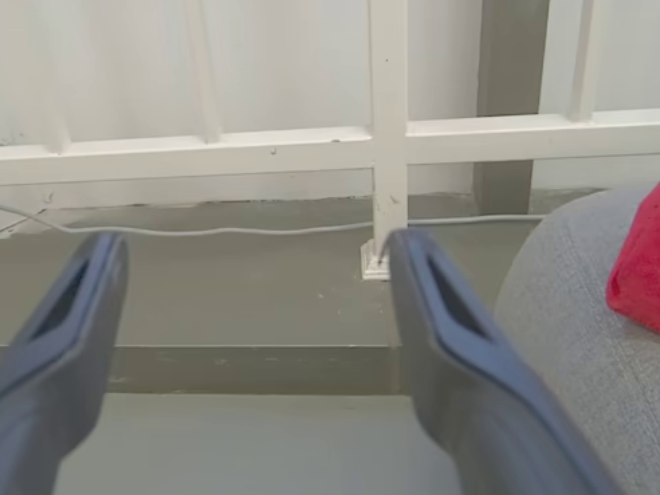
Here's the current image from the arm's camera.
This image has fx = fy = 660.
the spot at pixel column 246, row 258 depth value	89.4 centimeters
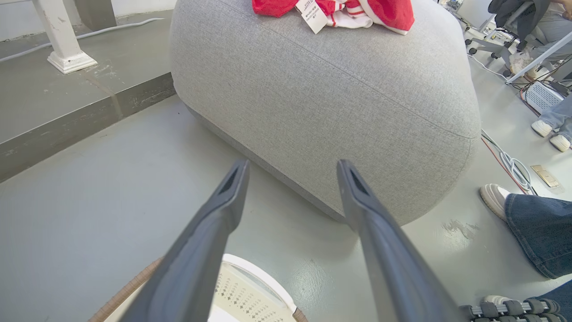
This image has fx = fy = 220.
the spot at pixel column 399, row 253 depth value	6.2 centimeters
